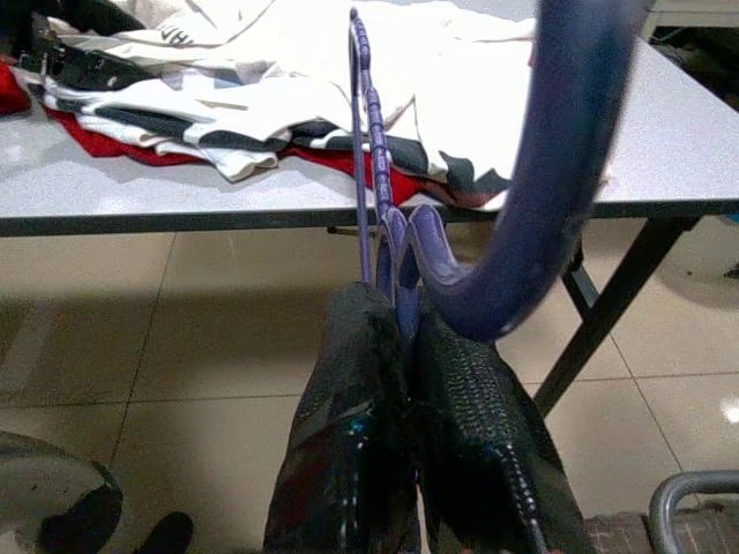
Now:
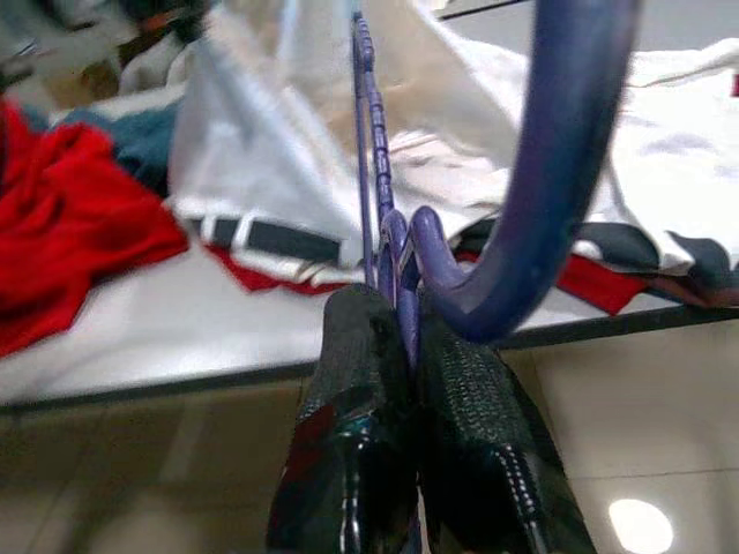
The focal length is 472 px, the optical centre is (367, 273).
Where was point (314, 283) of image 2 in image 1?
[159, 151]
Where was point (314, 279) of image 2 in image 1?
[159, 148]
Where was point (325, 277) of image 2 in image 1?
[170, 148]
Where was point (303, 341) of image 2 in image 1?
[143, 199]
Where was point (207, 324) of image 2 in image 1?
[47, 178]
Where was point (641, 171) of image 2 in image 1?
[433, 102]
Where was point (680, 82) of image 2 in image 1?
[490, 47]
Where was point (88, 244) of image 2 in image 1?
out of view
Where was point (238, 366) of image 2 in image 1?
[77, 213]
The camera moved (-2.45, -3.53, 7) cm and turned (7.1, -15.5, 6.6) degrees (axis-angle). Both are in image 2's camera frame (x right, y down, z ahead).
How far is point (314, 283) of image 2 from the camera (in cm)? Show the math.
Match in image 1: (159, 151)
Lens distortion: small
Corrected for the turn = (159, 151) rotated by (-7.1, 15.5, -6.6) degrees = (293, 234)
Parallax in y = 234 - 283 = -49 px
Pixels from centre = 234 - 273 = -39 px
Depth = (focal length * move down - pixels from centre * move ahead) / parallax = (472 * (-3.53) - (-39) * 7) / (-49) = (-1666.16 - (-273)) / (-49) = -1393.16 / (-49) = 28.4 cm
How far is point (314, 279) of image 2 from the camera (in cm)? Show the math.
Match in image 1: (159, 148)
Lens distortion: small
Corrected for the turn = (159, 148) rotated by (-7.1, 15.5, -6.6) degrees = (293, 231)
Parallax in y = 231 - 279 = -48 px
Pixels from centre = 231 - 273 = -42 px
Depth = (focal length * move down - pixels from centre * move ahead) / parallax = (472 * (-3.53) - (-42) * 7) / (-48) = (-1666.16 - (-294)) / (-48) = -1372.16 / (-48) = 28.6 cm
